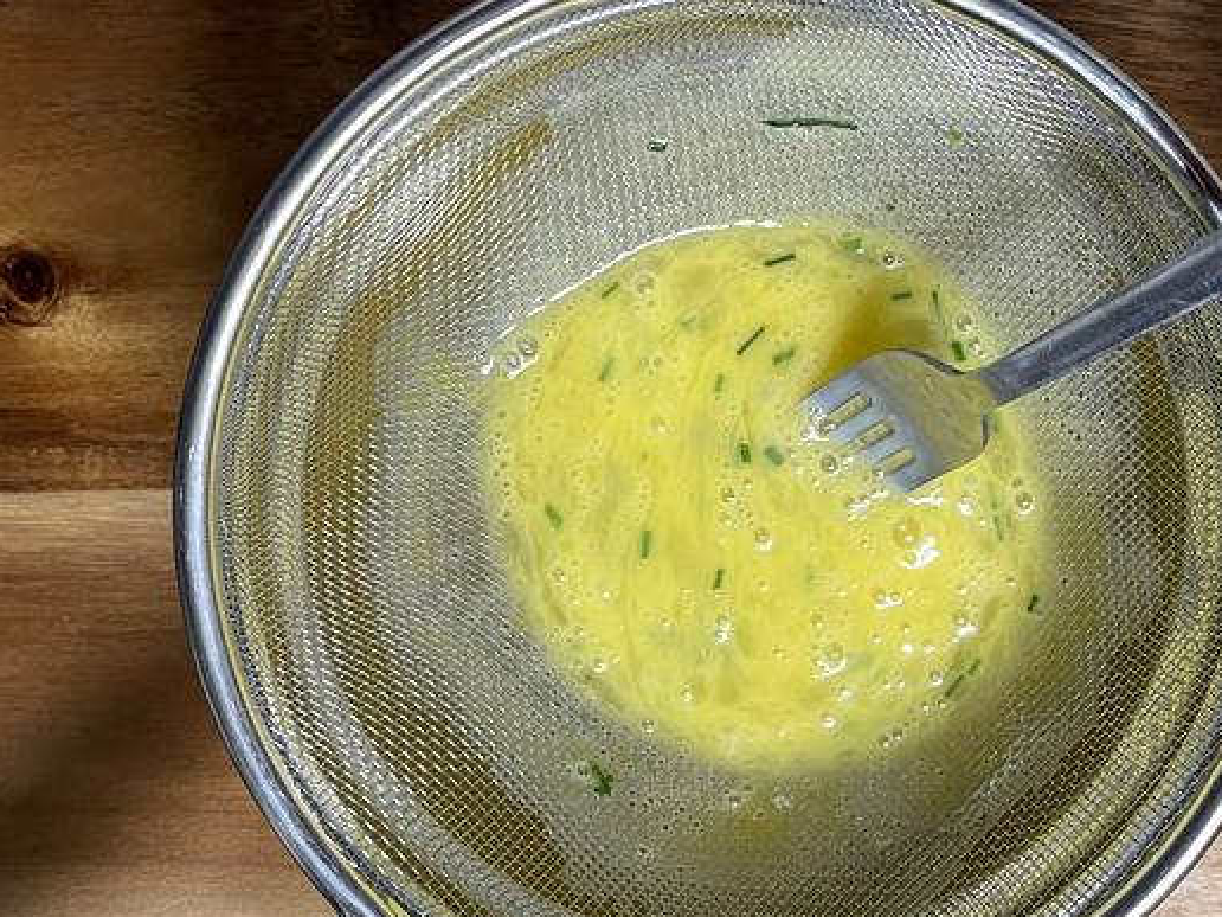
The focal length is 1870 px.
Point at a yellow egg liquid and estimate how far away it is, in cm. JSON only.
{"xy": [751, 503], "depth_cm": 37.9}
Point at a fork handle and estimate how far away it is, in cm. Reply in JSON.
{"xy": [1216, 266], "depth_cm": 30.4}
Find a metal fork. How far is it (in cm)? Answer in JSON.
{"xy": [957, 404], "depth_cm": 35.6}
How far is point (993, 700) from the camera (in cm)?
37.7
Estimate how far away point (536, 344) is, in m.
0.384
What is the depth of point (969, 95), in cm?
36.3
